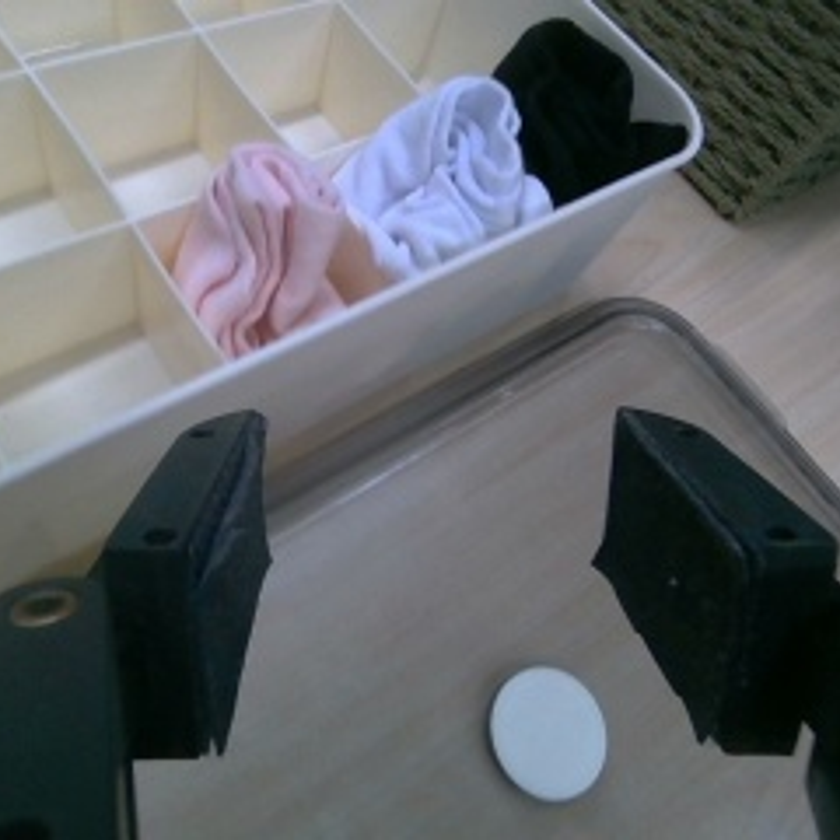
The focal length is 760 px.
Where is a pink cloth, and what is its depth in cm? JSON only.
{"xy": [267, 225], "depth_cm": 20.1}
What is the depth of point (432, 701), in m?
0.21
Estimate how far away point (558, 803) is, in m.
0.21
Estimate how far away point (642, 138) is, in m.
0.25
